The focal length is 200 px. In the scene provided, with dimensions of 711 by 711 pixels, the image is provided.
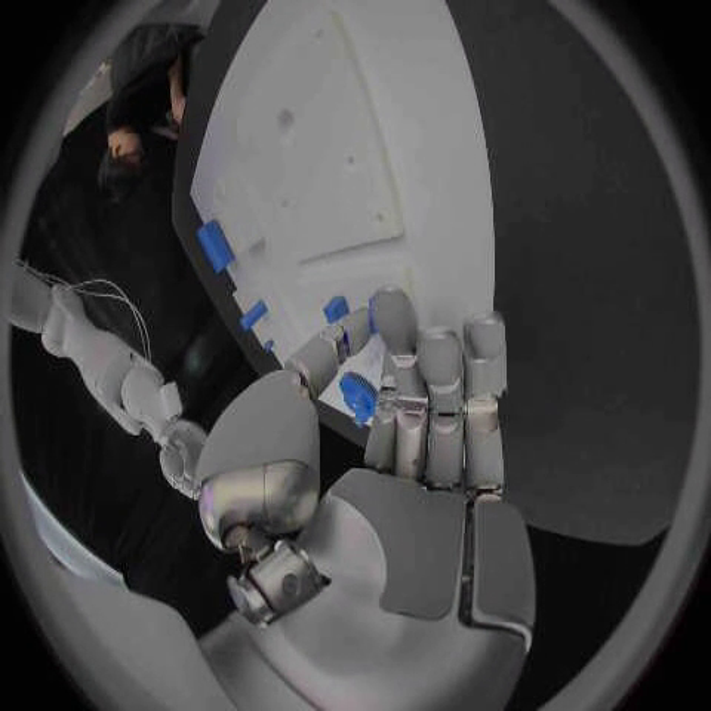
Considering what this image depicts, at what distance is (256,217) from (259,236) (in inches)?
0.75

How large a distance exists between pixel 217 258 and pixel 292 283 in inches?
5.85

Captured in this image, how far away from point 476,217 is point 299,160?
0.381 ft

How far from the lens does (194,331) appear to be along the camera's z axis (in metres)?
0.630

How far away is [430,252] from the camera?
0.368 ft

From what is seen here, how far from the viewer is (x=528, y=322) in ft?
0.325

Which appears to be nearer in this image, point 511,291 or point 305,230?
point 511,291

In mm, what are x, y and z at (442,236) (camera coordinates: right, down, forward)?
(49, -56, 102)

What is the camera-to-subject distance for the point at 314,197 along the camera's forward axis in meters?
0.123

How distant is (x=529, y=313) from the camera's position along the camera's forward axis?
9.6cm

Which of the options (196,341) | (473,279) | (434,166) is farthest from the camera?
(196,341)

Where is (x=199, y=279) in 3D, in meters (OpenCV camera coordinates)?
(-0.578, -0.226, 0.572)

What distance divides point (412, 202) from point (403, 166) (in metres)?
0.017

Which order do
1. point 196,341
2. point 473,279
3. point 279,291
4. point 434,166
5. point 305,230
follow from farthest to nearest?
point 196,341 → point 279,291 → point 305,230 → point 473,279 → point 434,166

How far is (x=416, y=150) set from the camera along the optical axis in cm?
8.1

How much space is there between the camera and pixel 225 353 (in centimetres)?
75.2

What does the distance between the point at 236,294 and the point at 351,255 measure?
0.296 meters

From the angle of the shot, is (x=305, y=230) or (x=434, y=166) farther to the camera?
(x=305, y=230)

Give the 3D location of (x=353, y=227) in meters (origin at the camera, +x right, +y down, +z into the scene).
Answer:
(-0.003, -0.068, 0.121)

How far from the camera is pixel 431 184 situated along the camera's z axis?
0.289 feet

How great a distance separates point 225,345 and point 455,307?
881 millimetres

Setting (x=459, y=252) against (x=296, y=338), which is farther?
(x=296, y=338)

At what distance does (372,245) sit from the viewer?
0.429 ft
